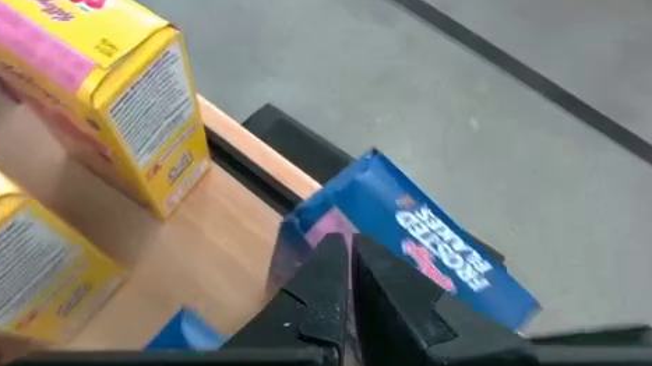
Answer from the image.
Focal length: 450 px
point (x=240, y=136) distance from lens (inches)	12.6
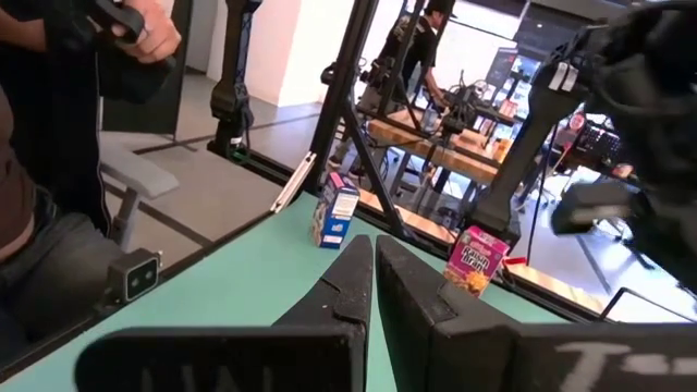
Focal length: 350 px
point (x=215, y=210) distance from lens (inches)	86.3
